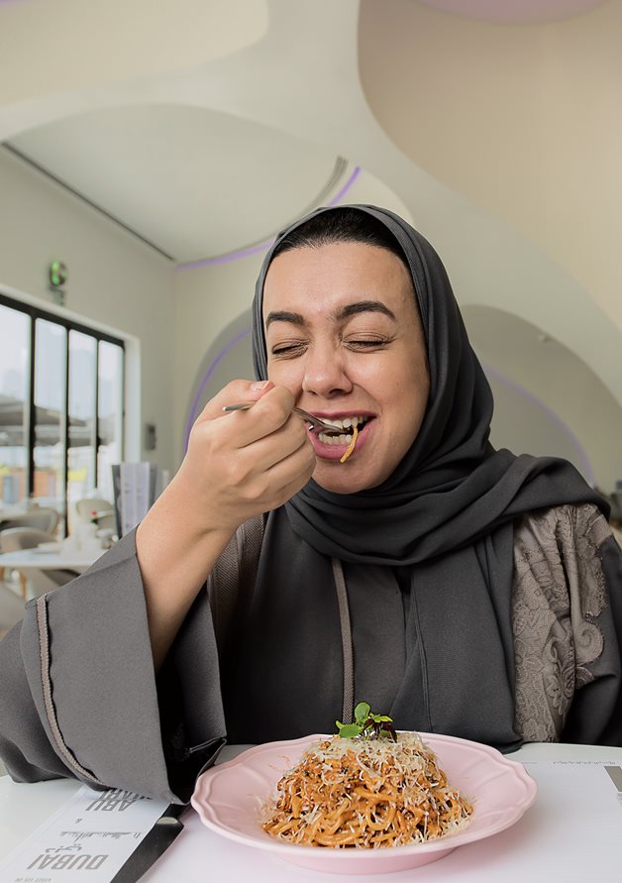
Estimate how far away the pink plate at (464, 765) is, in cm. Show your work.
Endpoints: (192, 808), (536, 795)
True size ≈ 32.5 cm
Size in the image = sqrt((536 - 192)^2 + (808 - 795)^2) = 344 px
Focal length ≈ 780 px
Distance = focal length * true size / size in the image = 780 * 32.5 / 344 = 73.7 cm
